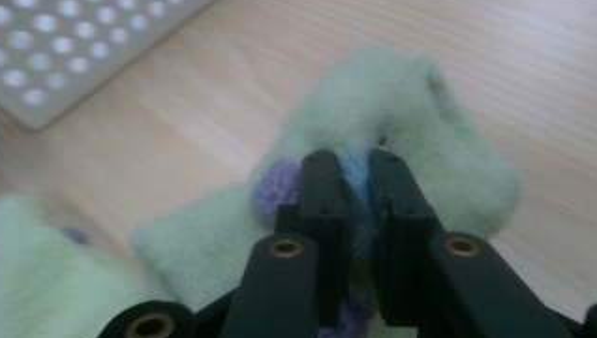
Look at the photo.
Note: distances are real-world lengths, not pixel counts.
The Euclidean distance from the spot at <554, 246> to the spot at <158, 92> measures 226 millimeters.
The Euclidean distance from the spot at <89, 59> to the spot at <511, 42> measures 252 millimeters.
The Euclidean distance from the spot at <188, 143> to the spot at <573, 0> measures 251 millimeters.
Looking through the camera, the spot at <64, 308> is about 169 millimeters away.
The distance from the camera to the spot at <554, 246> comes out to 170 millimeters.
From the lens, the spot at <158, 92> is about 253 millimeters away.
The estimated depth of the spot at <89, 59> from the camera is 244 millimeters.
